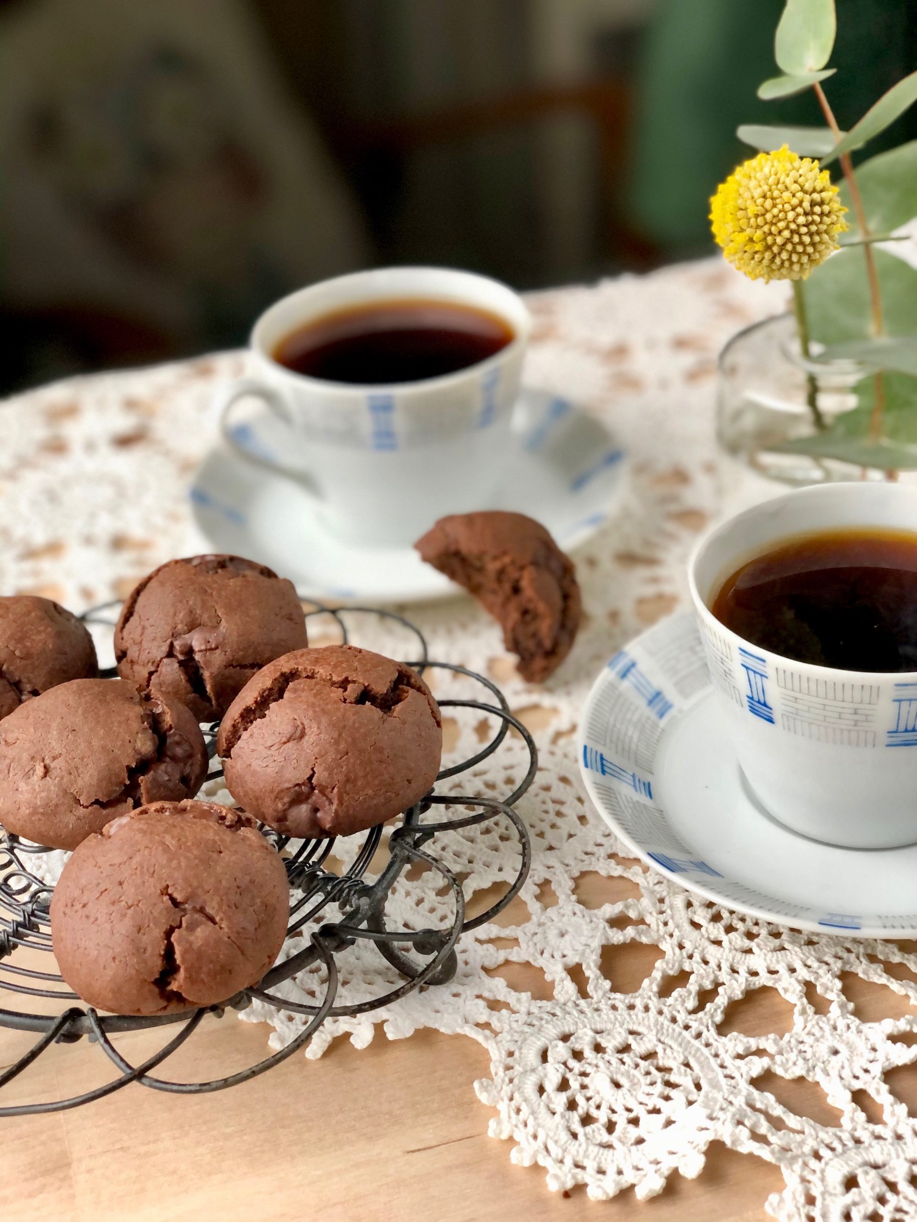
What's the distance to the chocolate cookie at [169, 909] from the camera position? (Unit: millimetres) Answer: 419
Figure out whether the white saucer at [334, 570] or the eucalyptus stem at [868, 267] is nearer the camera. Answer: eucalyptus stem
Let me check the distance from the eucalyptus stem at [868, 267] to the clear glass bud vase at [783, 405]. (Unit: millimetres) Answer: 72
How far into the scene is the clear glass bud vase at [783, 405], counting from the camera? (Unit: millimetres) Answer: 580
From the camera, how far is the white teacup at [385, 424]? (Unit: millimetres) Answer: 578
